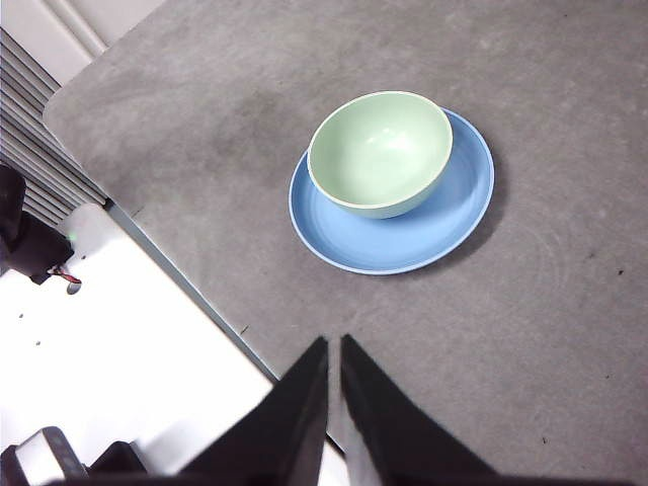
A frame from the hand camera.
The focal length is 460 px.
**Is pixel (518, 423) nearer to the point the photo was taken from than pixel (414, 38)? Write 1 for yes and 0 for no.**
1

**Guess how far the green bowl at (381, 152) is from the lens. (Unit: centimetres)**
47.3 centimeters

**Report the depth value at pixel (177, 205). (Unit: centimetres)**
53.5 centimeters

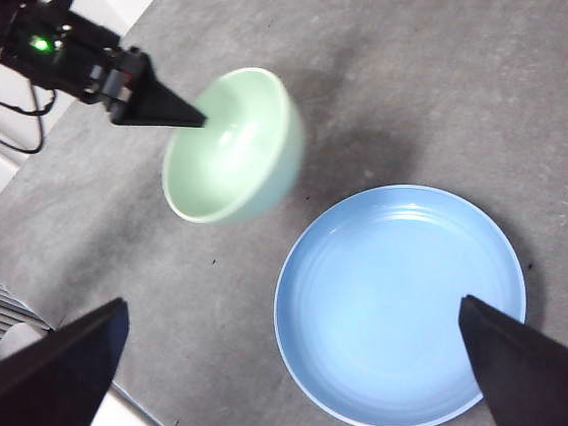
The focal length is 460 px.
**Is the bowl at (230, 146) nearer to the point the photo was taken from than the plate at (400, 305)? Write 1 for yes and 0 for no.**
0

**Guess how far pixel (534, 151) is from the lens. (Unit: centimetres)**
38.8 centimeters

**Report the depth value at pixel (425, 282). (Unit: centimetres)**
37.3 centimeters

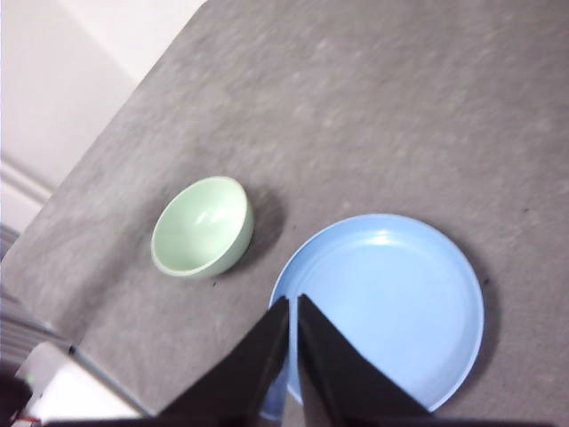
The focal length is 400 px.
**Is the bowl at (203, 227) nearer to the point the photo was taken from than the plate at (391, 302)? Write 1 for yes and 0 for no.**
0

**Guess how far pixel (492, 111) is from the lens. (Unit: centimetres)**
44.7 centimeters

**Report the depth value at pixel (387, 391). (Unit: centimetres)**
7.2 centimeters

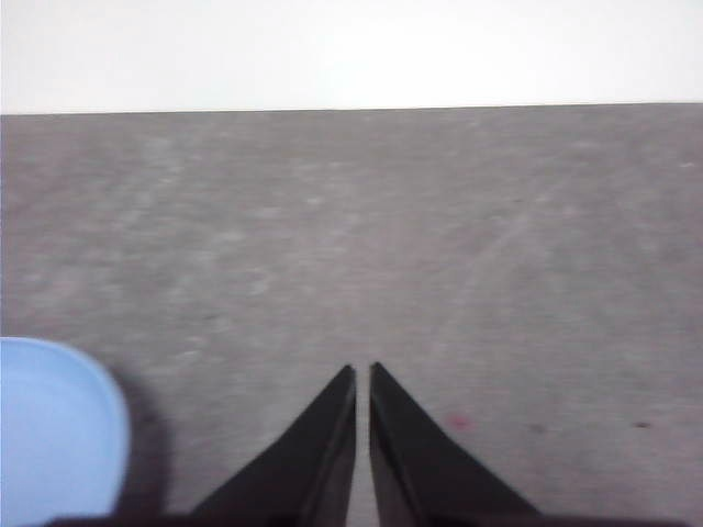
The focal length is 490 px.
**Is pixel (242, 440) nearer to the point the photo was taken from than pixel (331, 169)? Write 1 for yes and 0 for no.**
1

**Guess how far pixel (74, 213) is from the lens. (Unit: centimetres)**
44.5 centimeters

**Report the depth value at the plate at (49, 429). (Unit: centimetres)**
24.5 centimeters

